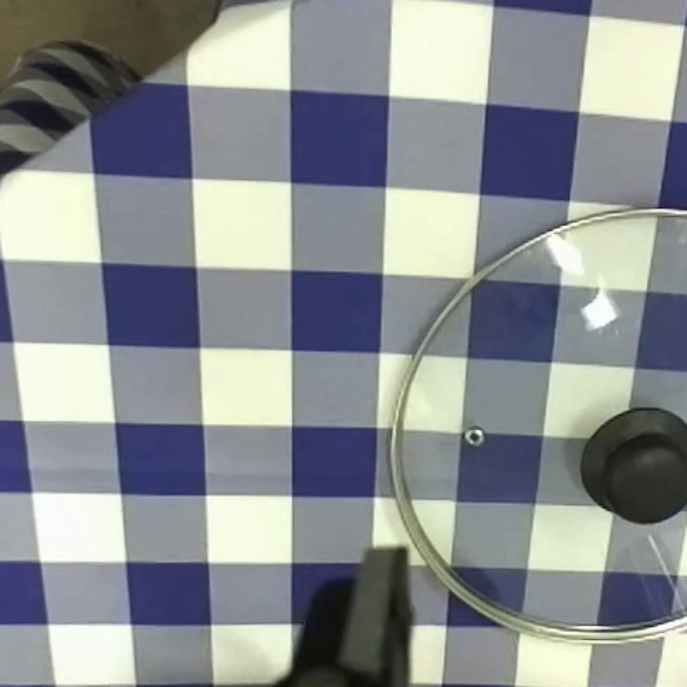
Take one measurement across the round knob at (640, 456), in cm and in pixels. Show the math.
Physical size ≈ 5.7 cm
Edge pixels: (640, 409), (640, 523)
Size in pixels = 523 - 409 = 114 px
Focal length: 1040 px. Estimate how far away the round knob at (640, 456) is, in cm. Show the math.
Distance from the camera = focal length · physical size / size in pixels = 1040 · 5.7 / 114 = 52.0 cm
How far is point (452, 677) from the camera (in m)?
0.620
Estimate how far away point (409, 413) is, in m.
0.540
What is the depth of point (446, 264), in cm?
50.8
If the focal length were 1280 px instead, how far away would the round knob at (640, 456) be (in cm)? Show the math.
Distance from the camera = focal length · physical size / size in pixels = 1280 · 5.7 / 114 = 64.0 cm
